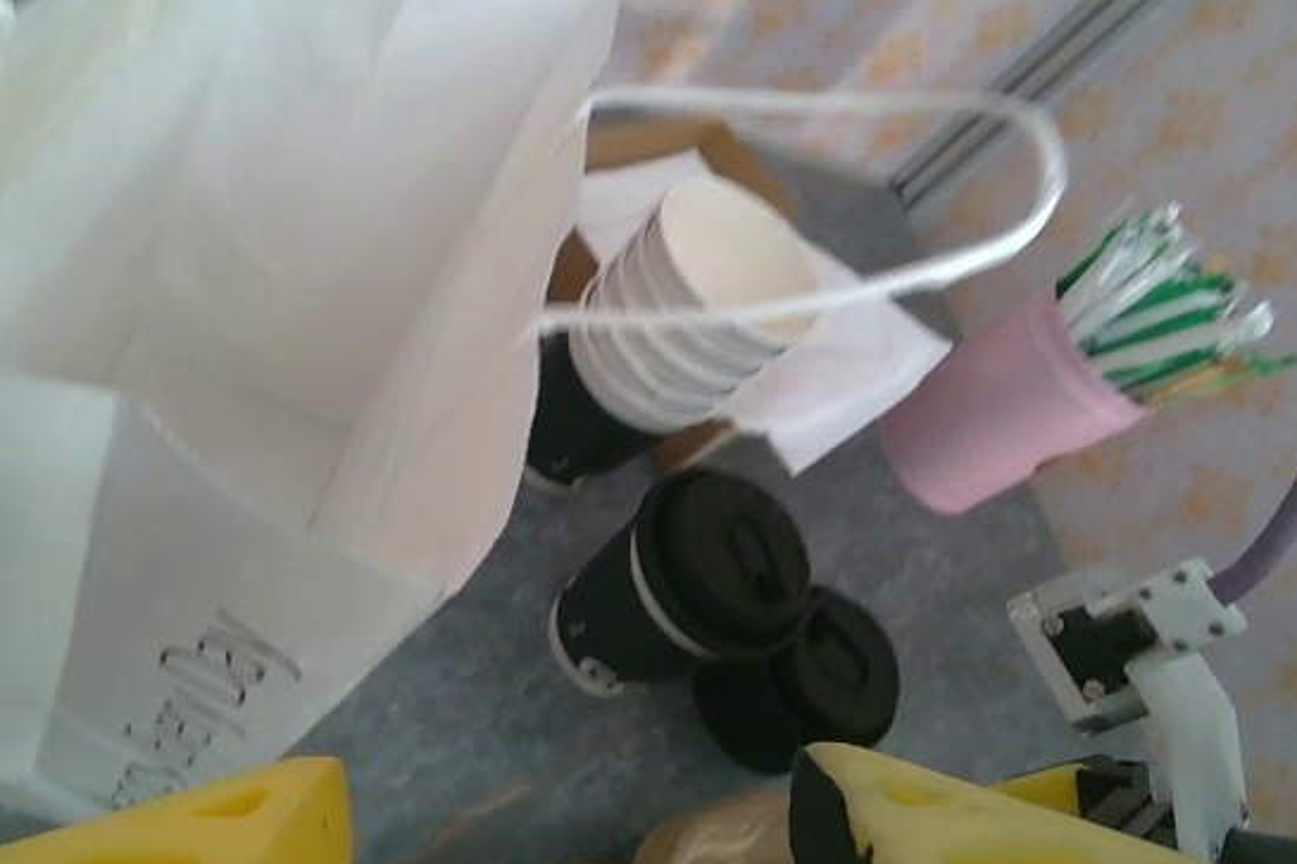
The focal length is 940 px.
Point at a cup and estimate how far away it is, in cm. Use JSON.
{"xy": [698, 584], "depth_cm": 37.8}
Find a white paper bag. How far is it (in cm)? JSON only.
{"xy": [174, 298], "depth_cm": 41.4}
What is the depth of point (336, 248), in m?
0.358
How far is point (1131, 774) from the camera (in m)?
0.289
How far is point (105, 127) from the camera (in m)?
0.242
